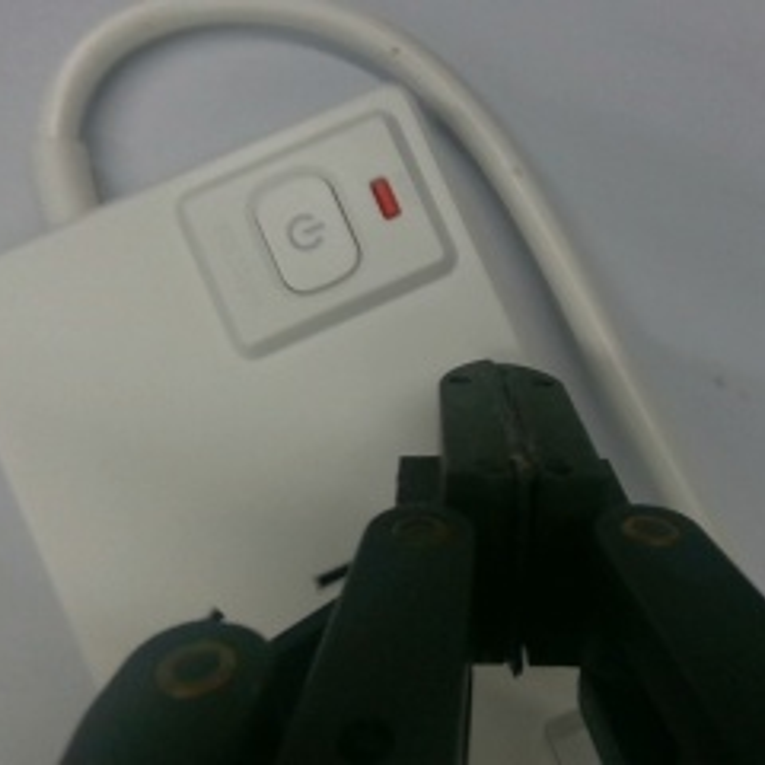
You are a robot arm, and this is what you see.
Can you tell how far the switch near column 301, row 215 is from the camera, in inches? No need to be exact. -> About 4in.
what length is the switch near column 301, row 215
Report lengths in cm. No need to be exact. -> Roughly 2cm.
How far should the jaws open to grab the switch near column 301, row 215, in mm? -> Best guess: 12mm.
